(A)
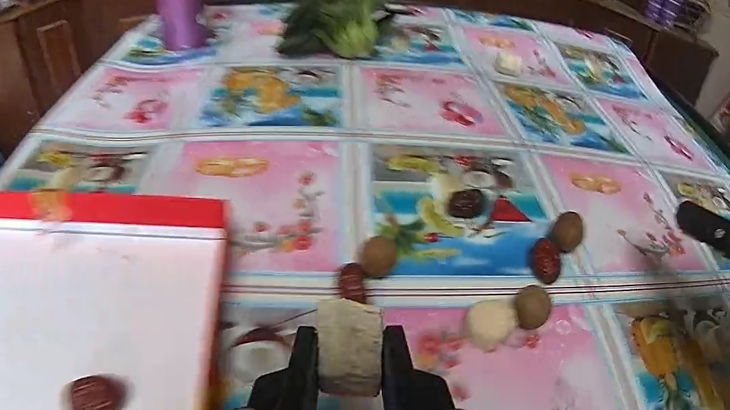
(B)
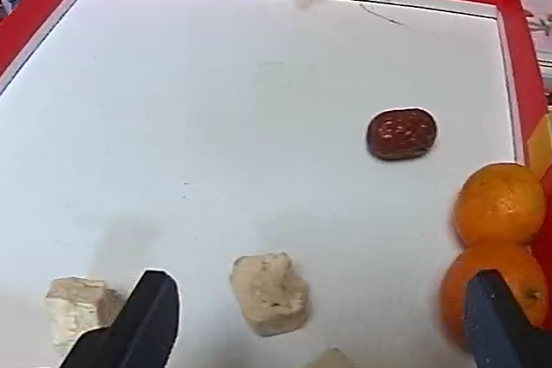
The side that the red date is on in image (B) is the right.
